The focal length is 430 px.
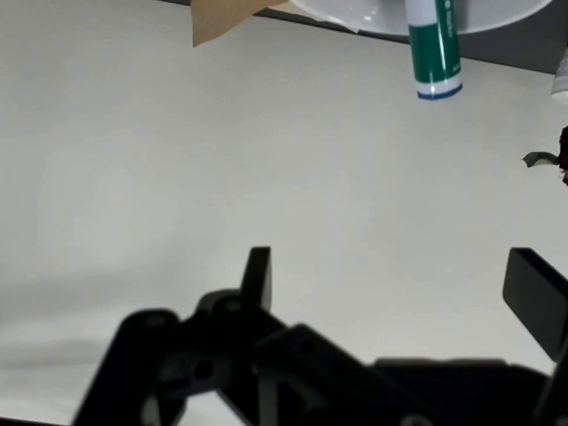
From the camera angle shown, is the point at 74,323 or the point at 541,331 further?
the point at 74,323

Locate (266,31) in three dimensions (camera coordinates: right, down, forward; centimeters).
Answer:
(-2.1, -22.4, 53.9)

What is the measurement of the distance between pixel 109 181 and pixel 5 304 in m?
0.23

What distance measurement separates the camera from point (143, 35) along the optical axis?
53.4 centimetres

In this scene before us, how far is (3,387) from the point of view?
2.146ft

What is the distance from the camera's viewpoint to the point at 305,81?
1.834 ft

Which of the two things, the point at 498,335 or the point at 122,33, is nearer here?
the point at 122,33

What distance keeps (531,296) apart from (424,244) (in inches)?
19.65

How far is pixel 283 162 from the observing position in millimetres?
587

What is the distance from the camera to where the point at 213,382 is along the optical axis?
117 mm

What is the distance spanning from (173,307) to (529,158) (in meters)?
0.52

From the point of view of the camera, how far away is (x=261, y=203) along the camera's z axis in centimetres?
60.0

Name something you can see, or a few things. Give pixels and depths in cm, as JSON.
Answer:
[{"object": "pen", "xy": [435, 53], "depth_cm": 17.3}]

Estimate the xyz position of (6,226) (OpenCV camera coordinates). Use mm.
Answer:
(-364, 18, 592)

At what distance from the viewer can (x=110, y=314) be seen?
631 millimetres

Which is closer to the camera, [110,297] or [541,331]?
[541,331]

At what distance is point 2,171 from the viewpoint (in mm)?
572

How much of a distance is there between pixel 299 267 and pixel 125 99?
0.32 metres
